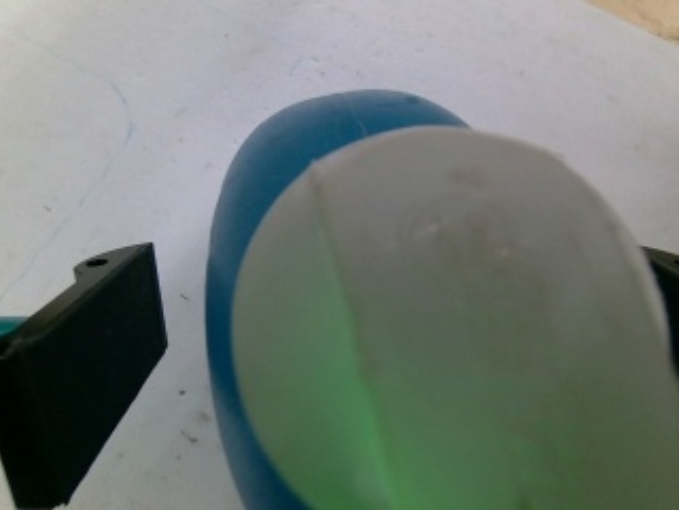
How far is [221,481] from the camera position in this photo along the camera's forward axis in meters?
0.203

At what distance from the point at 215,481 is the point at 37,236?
15.1 cm

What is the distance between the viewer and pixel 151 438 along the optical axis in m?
0.208

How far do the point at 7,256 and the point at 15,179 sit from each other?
4.2 cm

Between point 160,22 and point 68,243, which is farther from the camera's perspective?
point 160,22

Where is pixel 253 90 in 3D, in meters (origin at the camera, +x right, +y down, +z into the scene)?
(-0.048, -0.092, 0.257)

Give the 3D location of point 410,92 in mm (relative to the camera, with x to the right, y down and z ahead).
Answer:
(40, -90, 256)

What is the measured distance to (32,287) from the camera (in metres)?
0.226

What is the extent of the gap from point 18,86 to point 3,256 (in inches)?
3.93

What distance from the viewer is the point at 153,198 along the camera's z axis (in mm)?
239

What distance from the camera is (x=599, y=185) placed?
243 millimetres

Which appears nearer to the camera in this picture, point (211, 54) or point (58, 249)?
point (58, 249)

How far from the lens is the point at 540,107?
255 millimetres

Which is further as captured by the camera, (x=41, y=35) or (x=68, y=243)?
(x=41, y=35)

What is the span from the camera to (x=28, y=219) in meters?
0.236

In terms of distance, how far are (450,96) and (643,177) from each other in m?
0.112

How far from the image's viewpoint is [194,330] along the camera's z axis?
0.726ft

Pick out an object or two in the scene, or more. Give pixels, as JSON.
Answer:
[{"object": "blue bottle", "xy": [270, 213]}]
